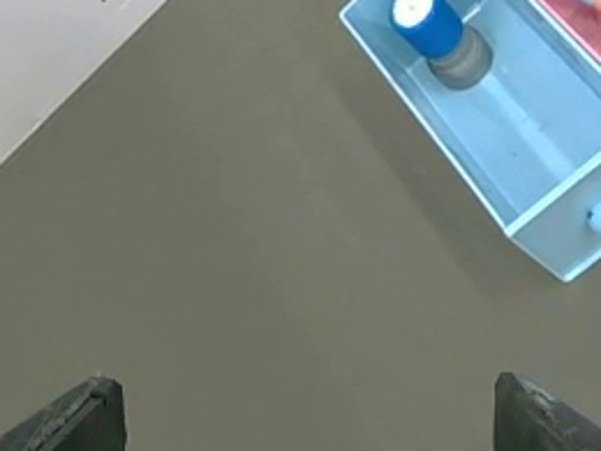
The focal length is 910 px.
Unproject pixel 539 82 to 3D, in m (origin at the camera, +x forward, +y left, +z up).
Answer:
(0.479, -0.125, 0.075)

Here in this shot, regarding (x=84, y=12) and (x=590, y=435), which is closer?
(x=590, y=435)

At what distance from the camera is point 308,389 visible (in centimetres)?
49.1

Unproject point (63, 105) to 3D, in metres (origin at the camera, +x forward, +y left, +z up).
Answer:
(0.688, 0.179, 0.090)

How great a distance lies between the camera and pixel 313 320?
505 millimetres

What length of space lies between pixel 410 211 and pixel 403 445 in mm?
127

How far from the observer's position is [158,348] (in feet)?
1.83

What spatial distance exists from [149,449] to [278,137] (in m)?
0.21

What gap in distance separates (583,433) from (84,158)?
57.9 centimetres

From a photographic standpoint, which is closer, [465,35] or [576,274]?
[576,274]

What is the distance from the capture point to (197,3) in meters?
0.65

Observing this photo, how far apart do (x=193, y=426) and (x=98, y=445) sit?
15.78 inches

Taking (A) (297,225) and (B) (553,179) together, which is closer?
(B) (553,179)

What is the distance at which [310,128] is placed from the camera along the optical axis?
55.5cm

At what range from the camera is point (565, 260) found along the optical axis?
423mm

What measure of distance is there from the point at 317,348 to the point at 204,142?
0.571 ft

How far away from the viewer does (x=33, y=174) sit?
678mm

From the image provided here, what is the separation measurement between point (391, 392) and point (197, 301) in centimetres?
14.7

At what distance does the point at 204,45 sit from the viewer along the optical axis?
2.067 feet

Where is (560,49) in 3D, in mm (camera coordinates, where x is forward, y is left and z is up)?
(455, -129, 87)

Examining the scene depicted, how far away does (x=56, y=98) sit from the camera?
2.250ft

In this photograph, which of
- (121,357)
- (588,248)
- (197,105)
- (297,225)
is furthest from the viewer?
(197,105)

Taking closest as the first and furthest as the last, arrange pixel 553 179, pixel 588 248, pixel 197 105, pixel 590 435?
pixel 590 435 < pixel 588 248 < pixel 553 179 < pixel 197 105
